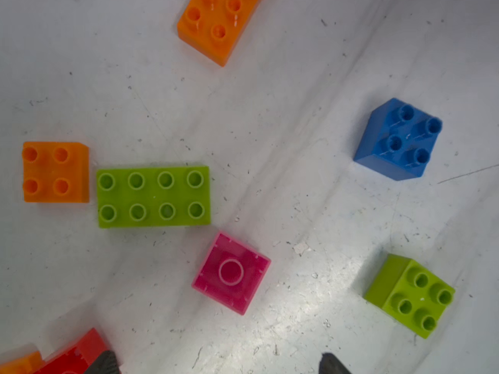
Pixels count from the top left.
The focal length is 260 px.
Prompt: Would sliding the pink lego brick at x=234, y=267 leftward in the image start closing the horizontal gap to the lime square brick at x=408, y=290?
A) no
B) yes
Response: A

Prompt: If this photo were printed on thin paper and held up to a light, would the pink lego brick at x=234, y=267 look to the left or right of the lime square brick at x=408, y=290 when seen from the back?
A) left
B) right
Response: B

